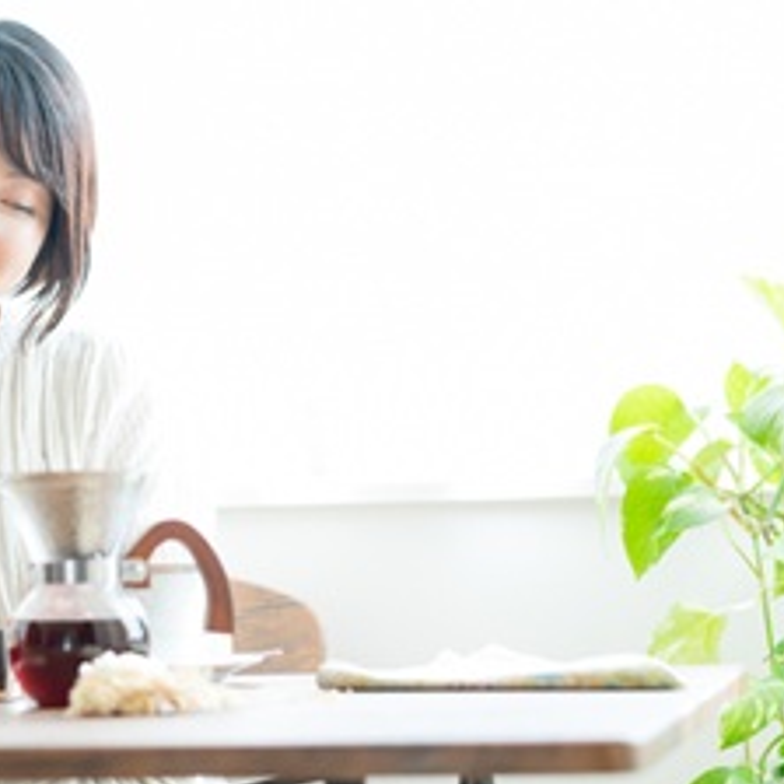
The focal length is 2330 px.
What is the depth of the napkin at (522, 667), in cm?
160.0
